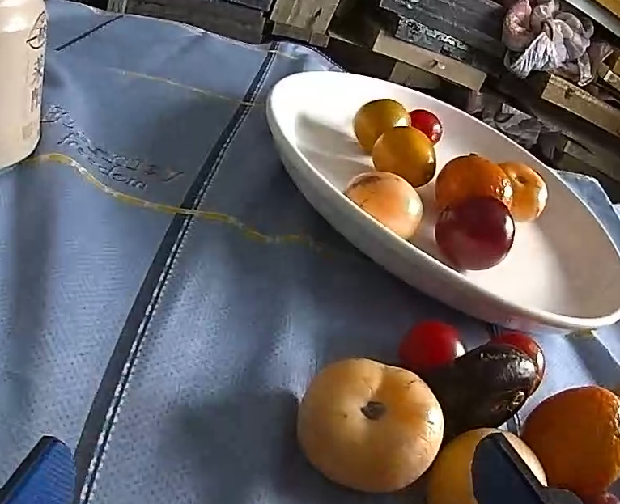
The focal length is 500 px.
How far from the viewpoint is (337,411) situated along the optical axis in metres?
0.14

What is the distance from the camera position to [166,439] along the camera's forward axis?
0.14 metres

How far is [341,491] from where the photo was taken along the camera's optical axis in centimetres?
14.5

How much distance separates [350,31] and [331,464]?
1431 millimetres

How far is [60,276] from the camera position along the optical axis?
170 mm

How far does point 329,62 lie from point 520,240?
29.1 cm

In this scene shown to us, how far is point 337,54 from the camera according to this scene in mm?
1348

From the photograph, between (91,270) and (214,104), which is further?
(214,104)

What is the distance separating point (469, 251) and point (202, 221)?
0.430 feet

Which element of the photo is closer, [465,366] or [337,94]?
[465,366]

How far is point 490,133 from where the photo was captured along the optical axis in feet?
1.30

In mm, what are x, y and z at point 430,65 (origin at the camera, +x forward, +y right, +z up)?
(1339, 349, 541)

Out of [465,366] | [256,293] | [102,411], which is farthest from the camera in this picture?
[256,293]

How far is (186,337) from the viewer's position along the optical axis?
171mm

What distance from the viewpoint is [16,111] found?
0.19m

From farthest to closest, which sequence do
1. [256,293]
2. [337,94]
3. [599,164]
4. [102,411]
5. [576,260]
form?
[599,164], [337,94], [576,260], [256,293], [102,411]

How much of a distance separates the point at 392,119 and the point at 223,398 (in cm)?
21.8

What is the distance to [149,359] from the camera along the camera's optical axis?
0.16 metres

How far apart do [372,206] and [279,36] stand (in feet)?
4.08

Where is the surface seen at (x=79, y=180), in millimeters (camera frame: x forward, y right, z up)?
(215, -107, 36)

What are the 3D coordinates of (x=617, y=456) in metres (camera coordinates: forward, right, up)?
(0.144, 0.113, -0.070)

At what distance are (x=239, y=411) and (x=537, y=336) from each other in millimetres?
177
